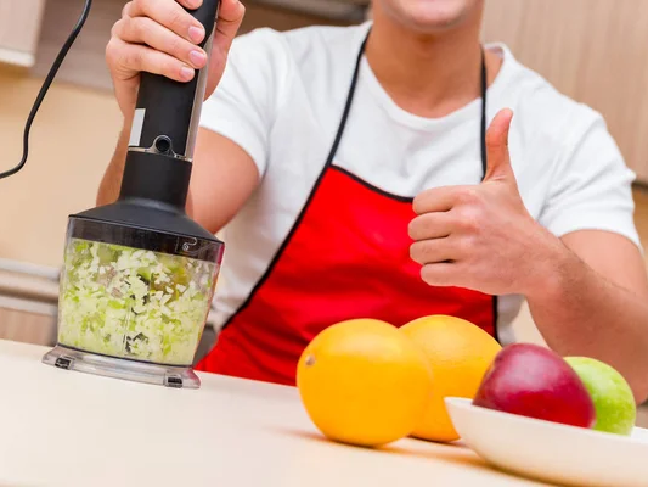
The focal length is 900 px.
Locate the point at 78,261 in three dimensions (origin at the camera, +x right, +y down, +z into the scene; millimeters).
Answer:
(-168, 12, 617)

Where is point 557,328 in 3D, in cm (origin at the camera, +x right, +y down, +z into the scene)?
(29, 10, 111)

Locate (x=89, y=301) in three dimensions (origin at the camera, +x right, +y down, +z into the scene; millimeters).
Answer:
(-158, 39, 604)

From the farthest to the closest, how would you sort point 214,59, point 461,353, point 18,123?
point 18,123 > point 214,59 > point 461,353

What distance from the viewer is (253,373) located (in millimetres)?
1226

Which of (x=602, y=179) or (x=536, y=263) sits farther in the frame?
(x=602, y=179)

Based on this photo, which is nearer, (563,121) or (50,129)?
(563,121)

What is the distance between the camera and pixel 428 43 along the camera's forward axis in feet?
4.35

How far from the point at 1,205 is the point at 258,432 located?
5.05 ft

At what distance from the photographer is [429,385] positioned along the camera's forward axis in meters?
0.49

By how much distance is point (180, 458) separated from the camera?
36 centimetres

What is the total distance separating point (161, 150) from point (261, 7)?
4.63ft

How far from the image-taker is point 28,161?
1.87 m

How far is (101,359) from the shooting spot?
0.59 metres

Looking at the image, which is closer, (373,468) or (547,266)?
(373,468)

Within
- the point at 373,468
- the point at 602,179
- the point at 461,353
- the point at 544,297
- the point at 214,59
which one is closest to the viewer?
the point at 373,468

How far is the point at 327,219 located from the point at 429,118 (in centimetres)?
23

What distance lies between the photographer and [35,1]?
169cm

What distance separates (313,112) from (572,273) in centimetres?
44

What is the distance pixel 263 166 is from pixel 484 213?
0.44 m

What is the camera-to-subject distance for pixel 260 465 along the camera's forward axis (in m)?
0.37

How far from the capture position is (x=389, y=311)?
3.94 feet

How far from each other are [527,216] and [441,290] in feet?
0.93
